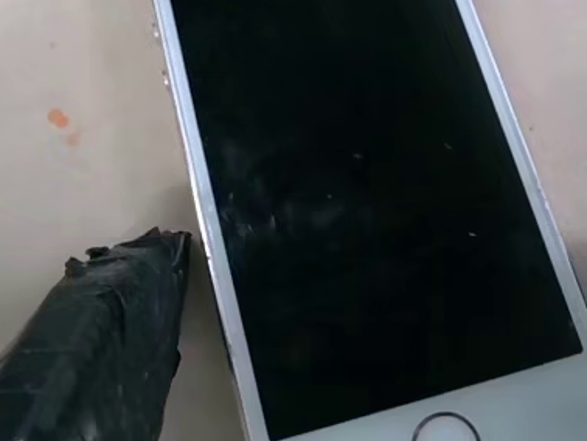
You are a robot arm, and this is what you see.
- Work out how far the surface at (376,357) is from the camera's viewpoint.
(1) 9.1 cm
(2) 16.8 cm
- 1
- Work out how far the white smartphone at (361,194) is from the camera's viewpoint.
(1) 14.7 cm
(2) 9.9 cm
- 2
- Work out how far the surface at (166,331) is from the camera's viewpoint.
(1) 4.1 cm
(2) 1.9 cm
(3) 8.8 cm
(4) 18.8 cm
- 3
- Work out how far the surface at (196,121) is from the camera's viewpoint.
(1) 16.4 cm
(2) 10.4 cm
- 2
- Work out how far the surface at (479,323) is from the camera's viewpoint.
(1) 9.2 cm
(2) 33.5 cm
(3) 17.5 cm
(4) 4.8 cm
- 1
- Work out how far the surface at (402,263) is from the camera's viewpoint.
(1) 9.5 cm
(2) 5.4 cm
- 1
